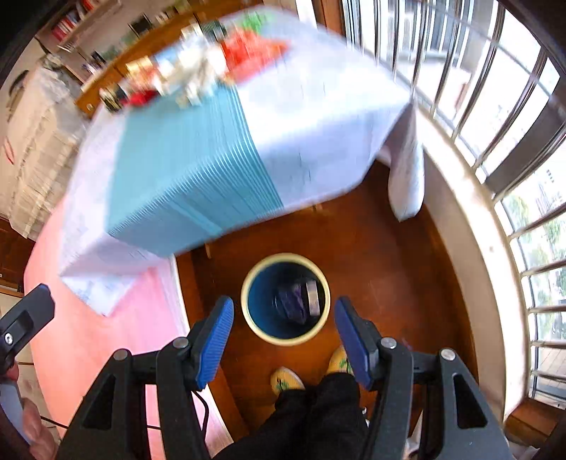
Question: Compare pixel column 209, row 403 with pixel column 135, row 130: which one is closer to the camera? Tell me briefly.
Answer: Pixel column 135, row 130, it seems.

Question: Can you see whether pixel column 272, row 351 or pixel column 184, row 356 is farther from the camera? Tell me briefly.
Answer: Pixel column 272, row 351.

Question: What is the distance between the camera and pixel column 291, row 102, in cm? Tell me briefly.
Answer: Around 19.2 centimeters.

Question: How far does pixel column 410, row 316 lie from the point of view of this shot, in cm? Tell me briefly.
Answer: It's roughly 67.4 centimeters from the lens.

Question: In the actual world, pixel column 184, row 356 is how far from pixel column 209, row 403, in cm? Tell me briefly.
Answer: The distance is about 59.3 centimeters.

